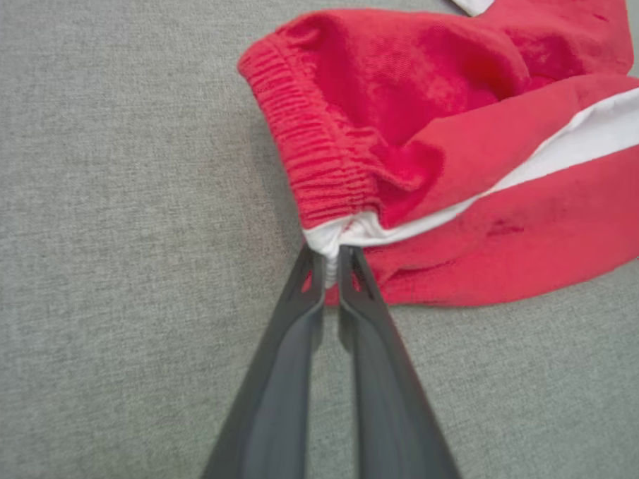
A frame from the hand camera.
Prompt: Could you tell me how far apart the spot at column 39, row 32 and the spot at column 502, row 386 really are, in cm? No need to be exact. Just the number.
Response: 27

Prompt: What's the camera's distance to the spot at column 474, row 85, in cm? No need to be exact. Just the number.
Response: 15

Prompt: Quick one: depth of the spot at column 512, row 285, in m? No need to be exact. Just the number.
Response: 0.16

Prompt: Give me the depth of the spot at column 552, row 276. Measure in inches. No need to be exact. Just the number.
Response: 7

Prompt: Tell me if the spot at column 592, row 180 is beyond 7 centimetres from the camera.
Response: yes

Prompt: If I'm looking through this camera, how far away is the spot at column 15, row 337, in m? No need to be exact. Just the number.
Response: 0.11

